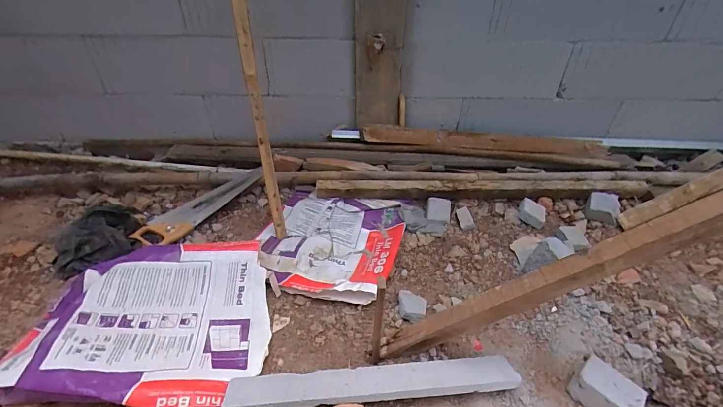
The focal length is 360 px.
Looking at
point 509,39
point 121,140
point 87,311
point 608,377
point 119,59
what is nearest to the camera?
point 608,377

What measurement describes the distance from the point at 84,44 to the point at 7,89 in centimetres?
37.8

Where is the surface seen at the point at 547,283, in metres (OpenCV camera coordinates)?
(0.350, 0.150, 0.680)

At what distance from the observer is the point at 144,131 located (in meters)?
1.385

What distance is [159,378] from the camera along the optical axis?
0.724 m

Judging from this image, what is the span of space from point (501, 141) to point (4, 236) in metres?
1.658

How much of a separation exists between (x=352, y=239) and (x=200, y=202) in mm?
507

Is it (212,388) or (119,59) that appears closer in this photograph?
(212,388)

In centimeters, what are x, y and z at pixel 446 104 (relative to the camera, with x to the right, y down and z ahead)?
(31.5, -36.4, 133.2)

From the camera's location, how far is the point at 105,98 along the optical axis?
1.314m

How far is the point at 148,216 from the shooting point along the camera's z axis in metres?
1.147

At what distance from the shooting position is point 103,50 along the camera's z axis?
1229mm

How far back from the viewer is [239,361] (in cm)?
78.8

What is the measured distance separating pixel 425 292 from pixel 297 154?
2.255ft

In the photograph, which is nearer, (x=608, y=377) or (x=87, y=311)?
(x=608, y=377)

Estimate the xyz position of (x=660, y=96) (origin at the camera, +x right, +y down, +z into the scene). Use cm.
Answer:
(109.0, -38.9, 131.9)

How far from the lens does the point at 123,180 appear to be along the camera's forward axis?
1.291 m

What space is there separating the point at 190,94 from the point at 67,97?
17.50 inches

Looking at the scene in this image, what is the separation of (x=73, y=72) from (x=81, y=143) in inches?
10.91

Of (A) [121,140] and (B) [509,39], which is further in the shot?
(A) [121,140]

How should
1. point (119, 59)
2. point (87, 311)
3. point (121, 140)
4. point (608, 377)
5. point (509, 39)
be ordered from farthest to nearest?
point (121, 140)
point (119, 59)
point (509, 39)
point (87, 311)
point (608, 377)

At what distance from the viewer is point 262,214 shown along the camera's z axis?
1181mm

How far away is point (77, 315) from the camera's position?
2.656 ft
